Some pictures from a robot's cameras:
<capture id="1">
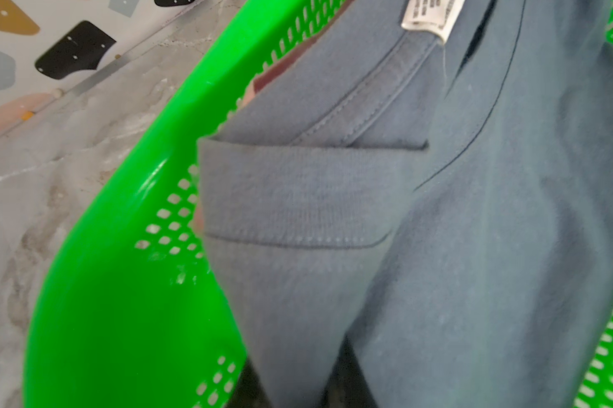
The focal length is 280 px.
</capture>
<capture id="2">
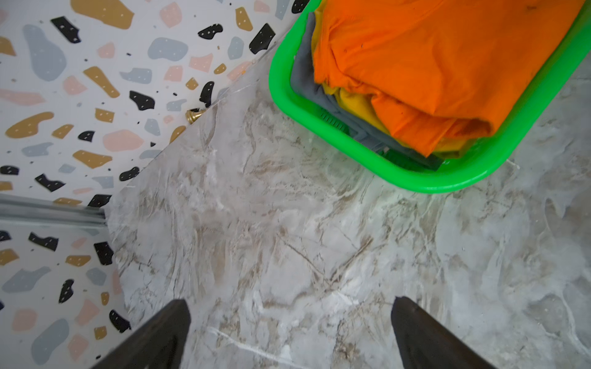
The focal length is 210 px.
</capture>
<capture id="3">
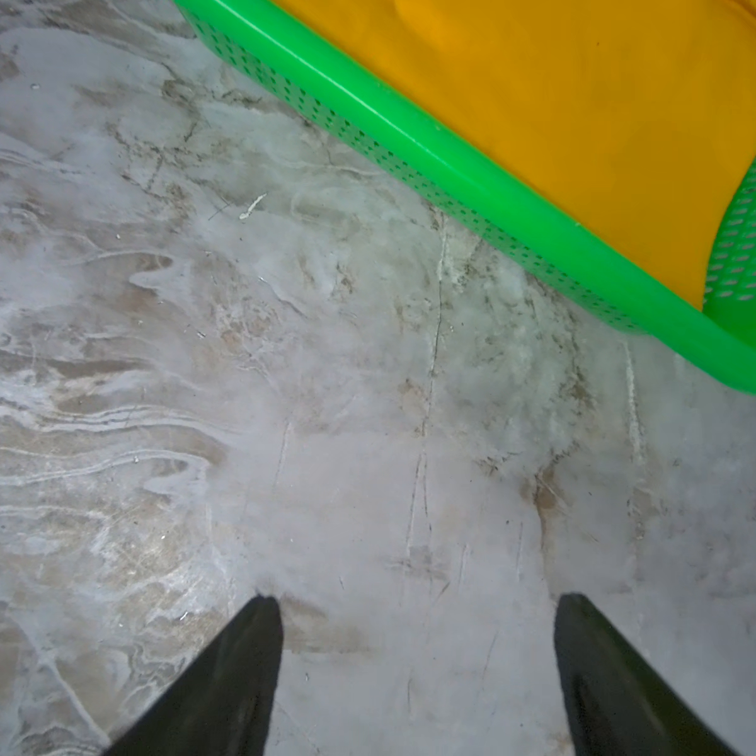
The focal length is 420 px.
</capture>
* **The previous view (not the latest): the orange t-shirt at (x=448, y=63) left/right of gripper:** right
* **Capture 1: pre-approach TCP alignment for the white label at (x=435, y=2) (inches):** 1.9 to the right, 3.6 up
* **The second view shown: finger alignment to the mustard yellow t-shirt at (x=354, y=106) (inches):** 3.0 to the right, 2.3 up
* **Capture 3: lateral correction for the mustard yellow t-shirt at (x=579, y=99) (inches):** 2.6 to the right
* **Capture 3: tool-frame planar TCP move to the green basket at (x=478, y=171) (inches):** 0.7 to the right, 3.2 up
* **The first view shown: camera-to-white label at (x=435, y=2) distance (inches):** 4.1
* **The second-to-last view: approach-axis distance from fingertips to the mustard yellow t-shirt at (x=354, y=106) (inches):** 8.0
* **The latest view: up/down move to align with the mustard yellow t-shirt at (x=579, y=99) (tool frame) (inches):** 4.2 up
